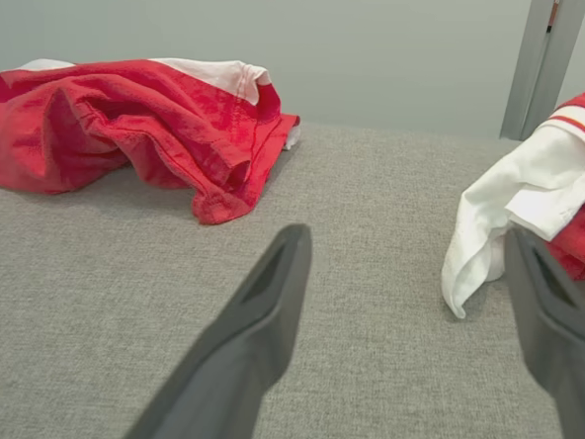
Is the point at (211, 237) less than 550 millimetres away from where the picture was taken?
yes

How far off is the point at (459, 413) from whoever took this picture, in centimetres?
19.2

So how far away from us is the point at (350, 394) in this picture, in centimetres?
20.4

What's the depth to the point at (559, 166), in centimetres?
21.4

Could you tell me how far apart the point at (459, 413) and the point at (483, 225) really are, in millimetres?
89

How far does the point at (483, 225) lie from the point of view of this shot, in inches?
8.9

